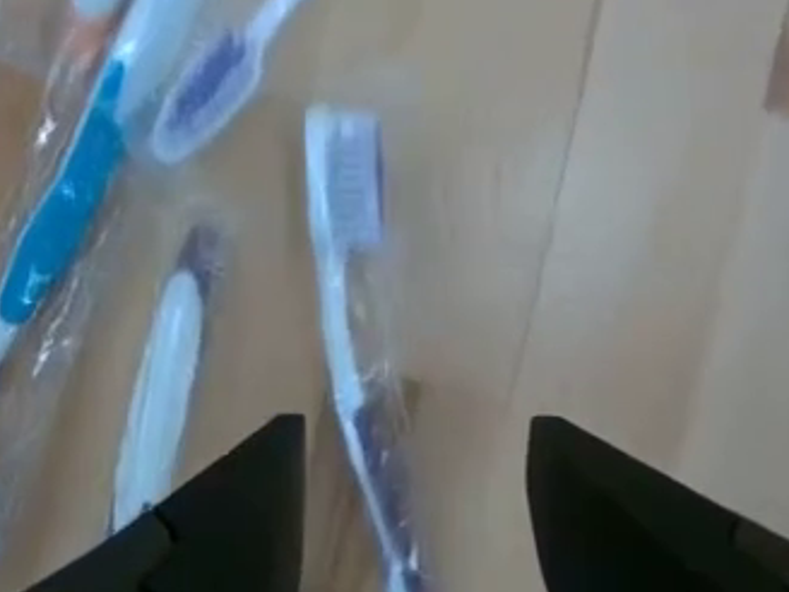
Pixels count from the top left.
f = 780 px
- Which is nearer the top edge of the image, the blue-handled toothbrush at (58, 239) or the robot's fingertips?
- The blue-handled toothbrush at (58, 239) is closer to the top edge than the robot's fingertips.
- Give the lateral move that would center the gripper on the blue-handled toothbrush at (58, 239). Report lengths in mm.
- Just about 72 mm left.
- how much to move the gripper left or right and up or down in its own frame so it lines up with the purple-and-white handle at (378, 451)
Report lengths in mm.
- Go 3 mm left and 35 mm down.
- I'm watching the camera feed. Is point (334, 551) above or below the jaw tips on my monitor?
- Point (334, 551) appears below the jaw tips in the picture.
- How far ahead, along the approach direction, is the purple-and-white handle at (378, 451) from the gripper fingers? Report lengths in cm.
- Roughly 5.9 cm ahead of the tips.
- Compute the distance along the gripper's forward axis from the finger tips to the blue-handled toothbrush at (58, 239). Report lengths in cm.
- Still 6.7 cm.
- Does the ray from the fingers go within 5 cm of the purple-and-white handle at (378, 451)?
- yep
